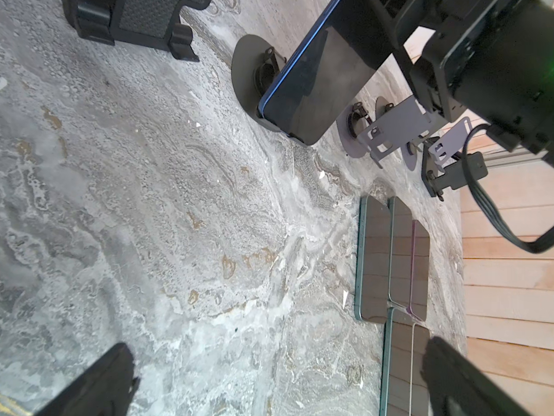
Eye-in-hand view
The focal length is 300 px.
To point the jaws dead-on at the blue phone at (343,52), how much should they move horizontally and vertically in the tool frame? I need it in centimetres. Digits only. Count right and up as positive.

4.8, 7.2

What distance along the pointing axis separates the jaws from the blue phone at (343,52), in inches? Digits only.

6.9

